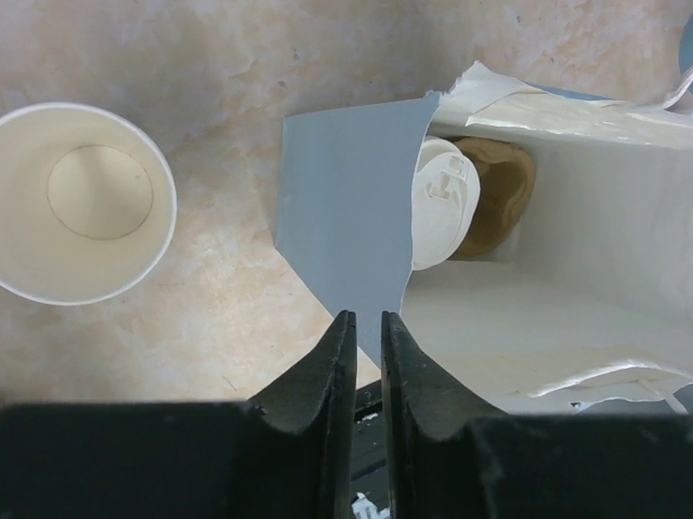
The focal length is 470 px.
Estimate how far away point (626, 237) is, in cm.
31.0
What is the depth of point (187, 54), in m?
0.350
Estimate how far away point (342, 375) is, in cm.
9.5
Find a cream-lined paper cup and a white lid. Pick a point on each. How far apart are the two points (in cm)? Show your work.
Cream-lined paper cup: pixel (62, 188), depth ≈ 29.3 cm
White lid: pixel (445, 183), depth ≈ 31.8 cm
Difference in the image plane ≈ 24.6 cm
Depth difference = 31.8 - 29.3 = 2.5 cm
Straight-line distance = √(difference in the image plane² + depth difference²) = √(24.6² + 2.5²) = 24.7 cm
